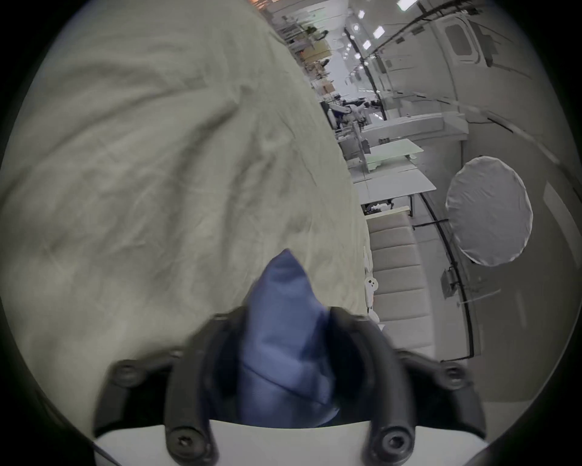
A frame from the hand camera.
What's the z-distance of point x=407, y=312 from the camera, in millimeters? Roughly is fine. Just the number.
727
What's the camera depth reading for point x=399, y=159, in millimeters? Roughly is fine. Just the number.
3415
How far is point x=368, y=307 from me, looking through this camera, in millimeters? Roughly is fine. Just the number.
656
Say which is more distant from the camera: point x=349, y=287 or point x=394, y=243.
point x=394, y=243
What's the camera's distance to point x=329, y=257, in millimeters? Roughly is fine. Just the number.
273
